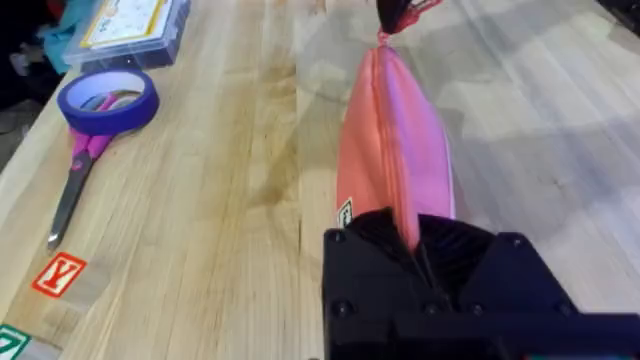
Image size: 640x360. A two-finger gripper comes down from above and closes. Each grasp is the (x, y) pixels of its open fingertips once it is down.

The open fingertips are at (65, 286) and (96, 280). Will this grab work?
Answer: No

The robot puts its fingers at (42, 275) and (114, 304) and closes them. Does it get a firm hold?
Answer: Yes

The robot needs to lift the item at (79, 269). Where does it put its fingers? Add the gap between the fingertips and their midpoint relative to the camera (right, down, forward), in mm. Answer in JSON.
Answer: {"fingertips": [[39, 323], [99, 248]], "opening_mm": 64, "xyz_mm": [-191, 78, 283]}

